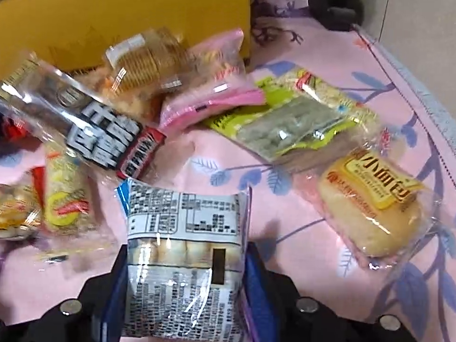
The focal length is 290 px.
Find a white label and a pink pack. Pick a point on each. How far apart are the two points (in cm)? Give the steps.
White label: pixel (189, 213), depth: about 10.9 cm
Pink pack: pixel (212, 82), depth: about 19.9 cm
Difference in the image plane: about 8.3 cm
Depth difference = 19.9 - 10.9 = 9.0 cm
Total distance = sqrt(difference in the image plane^2 + depth difference^2) = sqrt(8.3^2 + 9.0^2) = 12.2 cm
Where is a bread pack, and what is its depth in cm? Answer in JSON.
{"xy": [372, 210], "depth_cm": 12.8}
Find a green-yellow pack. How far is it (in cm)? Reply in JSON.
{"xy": [292, 119], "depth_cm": 18.6}
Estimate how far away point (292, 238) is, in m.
0.158
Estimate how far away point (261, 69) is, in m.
0.270
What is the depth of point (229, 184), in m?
0.187
